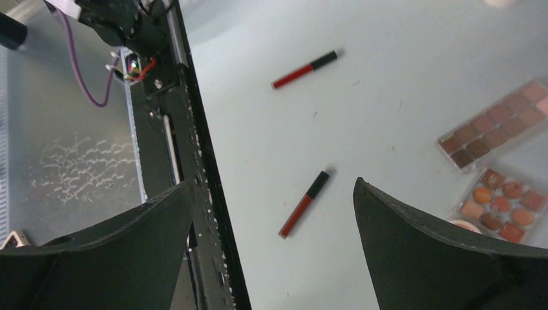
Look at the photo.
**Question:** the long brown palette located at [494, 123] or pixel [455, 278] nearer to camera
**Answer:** Pixel [455, 278]

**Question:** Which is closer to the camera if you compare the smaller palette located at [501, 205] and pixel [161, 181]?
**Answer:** The smaller palette located at [501, 205]

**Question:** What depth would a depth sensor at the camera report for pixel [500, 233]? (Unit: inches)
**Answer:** Approx. 11.8 in

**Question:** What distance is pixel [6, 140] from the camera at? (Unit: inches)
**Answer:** Approx. 24.3 in

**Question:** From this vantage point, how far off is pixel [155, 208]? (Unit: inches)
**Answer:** Approx. 4.0 in

